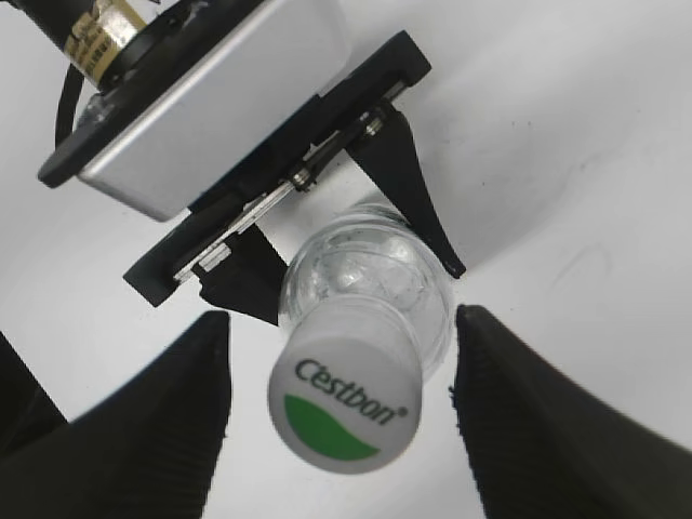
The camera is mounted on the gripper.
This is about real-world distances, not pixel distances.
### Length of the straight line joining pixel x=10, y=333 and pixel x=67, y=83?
It comes to 15.4 centimetres.

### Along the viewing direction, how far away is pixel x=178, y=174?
Maybe 12.5 centimetres.

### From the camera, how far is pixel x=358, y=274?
That's 15.5 centimetres.

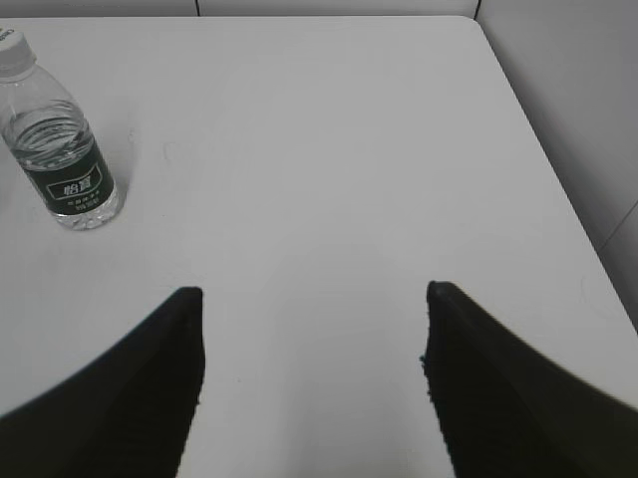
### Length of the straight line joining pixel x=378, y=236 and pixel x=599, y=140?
It comes to 24.4 centimetres.

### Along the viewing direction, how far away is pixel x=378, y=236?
Maybe 44.4 centimetres.

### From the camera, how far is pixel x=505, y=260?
That's 43.1 centimetres.

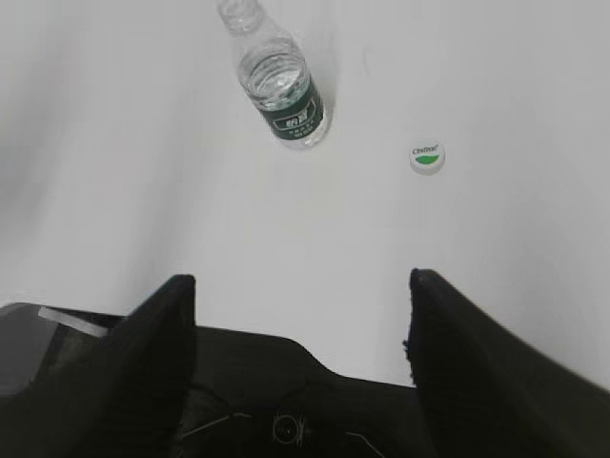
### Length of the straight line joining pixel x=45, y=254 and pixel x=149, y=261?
It comes to 12.9 centimetres.

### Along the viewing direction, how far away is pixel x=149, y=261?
Maybe 47.8 centimetres.

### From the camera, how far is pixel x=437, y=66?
That's 47.8 centimetres.

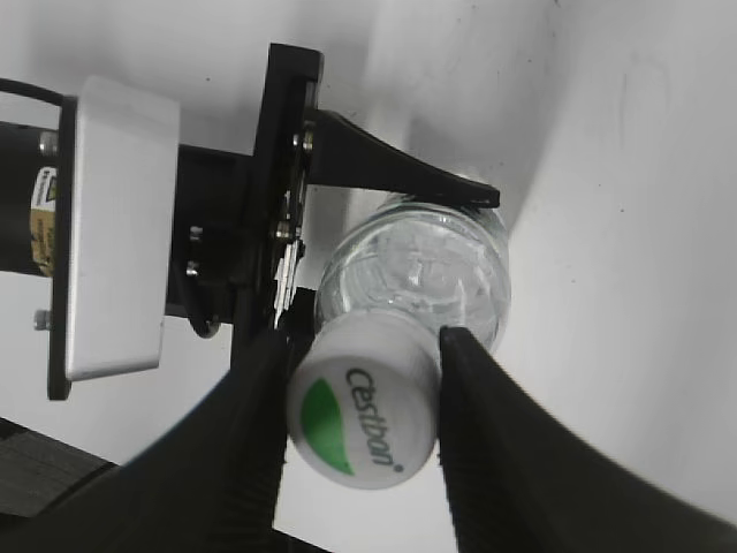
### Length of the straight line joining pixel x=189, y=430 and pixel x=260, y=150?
It comes to 13.1 centimetres.

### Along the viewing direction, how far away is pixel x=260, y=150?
Maybe 19.6 centimetres.

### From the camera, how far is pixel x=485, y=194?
That's 20.7 centimetres.

